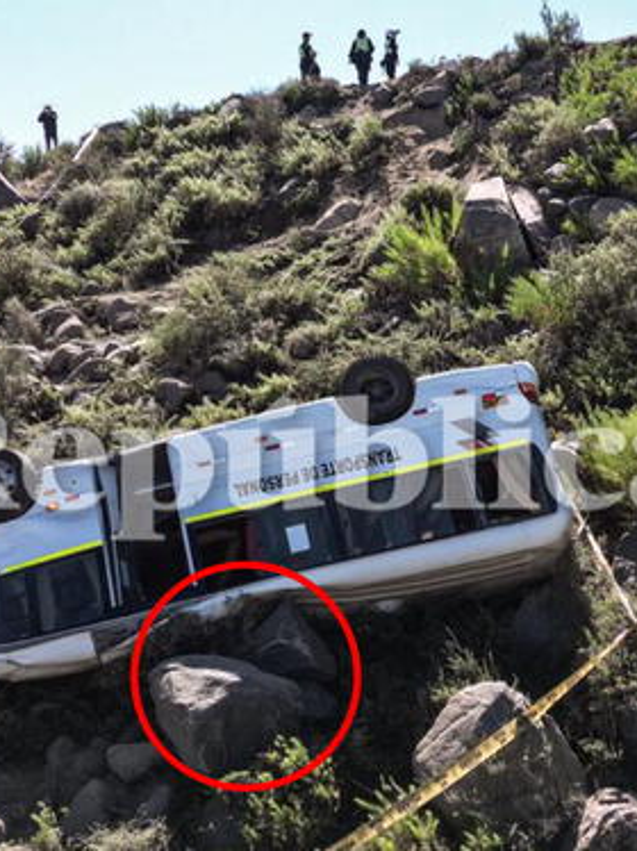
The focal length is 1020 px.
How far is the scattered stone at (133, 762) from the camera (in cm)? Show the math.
Edge pixels: (105, 761), (161, 761)
True size ≈ 40.4 cm
Apparent size = 161 - 105 = 56 px
Depth = focal length · true size / apparent size = 1020 · 40.4 / 56 = 735.9 cm
